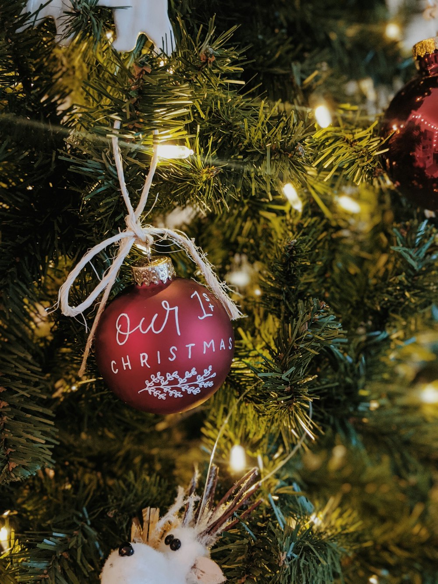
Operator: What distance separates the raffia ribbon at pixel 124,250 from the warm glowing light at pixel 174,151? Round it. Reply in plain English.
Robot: 6 cm or so.
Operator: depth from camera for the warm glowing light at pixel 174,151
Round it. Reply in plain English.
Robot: Looks like 34 cm.
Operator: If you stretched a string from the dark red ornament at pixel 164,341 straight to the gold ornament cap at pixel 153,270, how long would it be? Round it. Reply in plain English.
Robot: Approximately 4 cm.
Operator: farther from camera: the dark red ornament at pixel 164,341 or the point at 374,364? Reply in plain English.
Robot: Looks like the point at 374,364.
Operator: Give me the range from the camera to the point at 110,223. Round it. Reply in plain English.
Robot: The point at 110,223 sits about 35 cm away.
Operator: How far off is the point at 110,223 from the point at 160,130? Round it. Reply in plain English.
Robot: Looks like 5 cm.
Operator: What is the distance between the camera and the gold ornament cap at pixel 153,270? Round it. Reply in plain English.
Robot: Approximately 34 cm.
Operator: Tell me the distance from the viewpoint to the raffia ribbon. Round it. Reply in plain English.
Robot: Roughly 33 cm.
